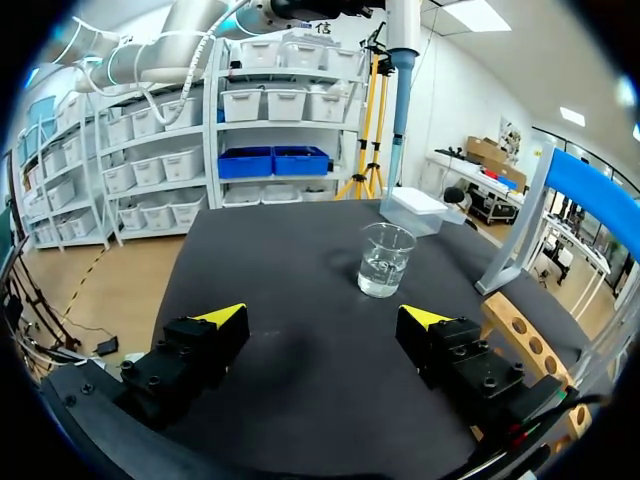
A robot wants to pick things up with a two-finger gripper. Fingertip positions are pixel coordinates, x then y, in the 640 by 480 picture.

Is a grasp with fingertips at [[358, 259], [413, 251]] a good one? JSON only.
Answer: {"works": true}

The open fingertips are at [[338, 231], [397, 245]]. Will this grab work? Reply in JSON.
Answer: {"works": false, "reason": "finger_hits_object"}

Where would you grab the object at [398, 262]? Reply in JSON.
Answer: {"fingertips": [[350, 244], [417, 263]]}

